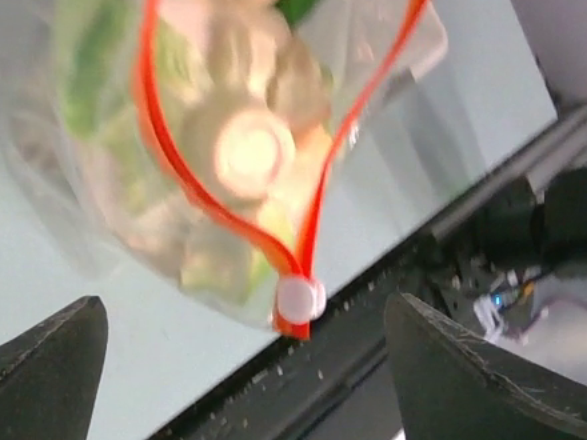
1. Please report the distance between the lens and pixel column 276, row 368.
0.423 m
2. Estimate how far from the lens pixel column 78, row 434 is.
0.120 m
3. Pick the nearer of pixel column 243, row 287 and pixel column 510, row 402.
pixel column 510, row 402
